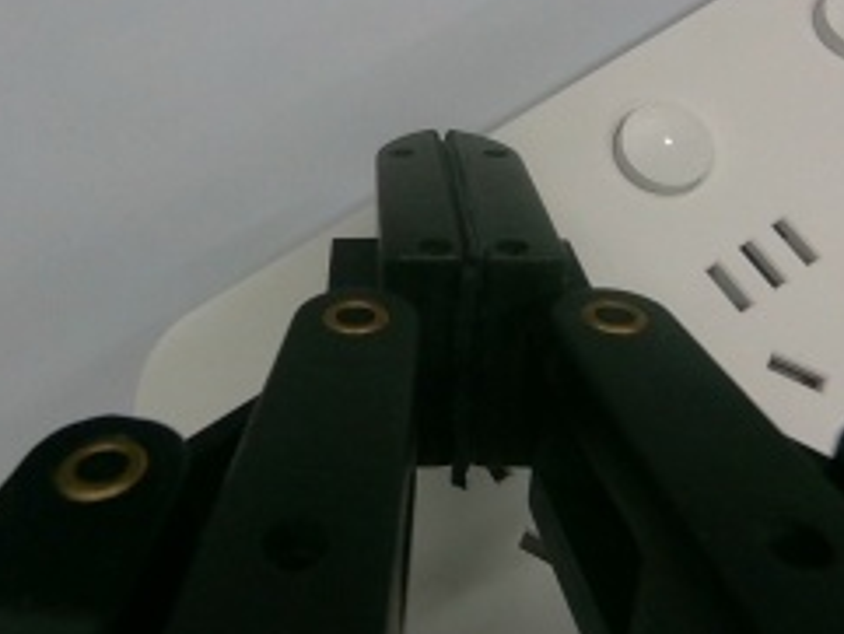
**Measure the width of the round button at pixel x=663, y=141 from the image.**
1.4 centimetres

